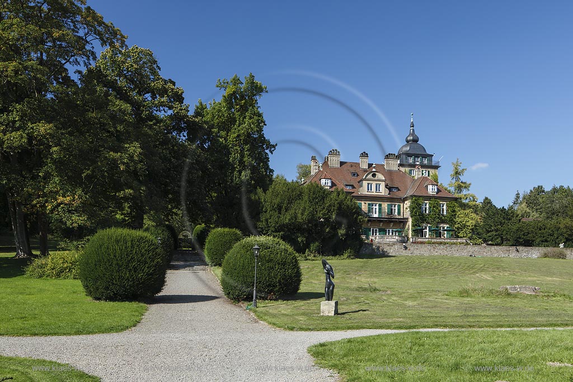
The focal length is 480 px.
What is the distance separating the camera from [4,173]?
93.7ft

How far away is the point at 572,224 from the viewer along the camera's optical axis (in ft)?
204

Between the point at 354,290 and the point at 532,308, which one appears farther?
the point at 354,290

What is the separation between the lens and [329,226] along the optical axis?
45.7 meters

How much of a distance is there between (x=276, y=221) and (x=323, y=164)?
3035 centimetres

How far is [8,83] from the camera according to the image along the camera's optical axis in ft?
94.4

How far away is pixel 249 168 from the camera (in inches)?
1738

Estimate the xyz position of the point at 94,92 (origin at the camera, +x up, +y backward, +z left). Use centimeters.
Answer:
(612, -3002, 1195)

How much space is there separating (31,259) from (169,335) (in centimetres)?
2318

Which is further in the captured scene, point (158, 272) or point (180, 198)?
point (180, 198)

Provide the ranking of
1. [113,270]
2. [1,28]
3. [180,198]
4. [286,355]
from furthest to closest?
[180,198] → [1,28] → [113,270] → [286,355]

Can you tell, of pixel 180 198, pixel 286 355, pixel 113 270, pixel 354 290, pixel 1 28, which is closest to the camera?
pixel 286 355

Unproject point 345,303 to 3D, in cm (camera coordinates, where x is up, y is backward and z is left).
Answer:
(-408, -1752, -214)

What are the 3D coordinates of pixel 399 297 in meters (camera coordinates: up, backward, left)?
(-4.44, -20.19, -4.74)

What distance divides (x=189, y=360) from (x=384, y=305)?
1005 cm

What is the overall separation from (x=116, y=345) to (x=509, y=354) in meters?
7.64

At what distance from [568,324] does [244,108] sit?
3748cm

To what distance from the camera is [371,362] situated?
8398mm

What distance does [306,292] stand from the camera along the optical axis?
20.8 m

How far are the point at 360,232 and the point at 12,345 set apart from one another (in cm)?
4056

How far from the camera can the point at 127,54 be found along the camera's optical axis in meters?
37.4

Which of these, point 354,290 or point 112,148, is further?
point 112,148

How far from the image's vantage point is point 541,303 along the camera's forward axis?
18.1 metres
